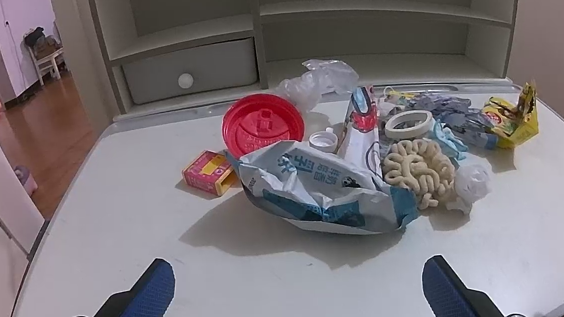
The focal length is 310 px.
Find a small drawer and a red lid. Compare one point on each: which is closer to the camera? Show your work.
Small drawer: at (220, 66), depth ≈ 46.2 cm
Red lid: at (256, 121), depth ≈ 33.0 cm
Comparison: 33.0 < 46.2
Closer to the camera: red lid
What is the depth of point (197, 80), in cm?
47.3
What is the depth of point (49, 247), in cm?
25.0
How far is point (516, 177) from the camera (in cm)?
28.7
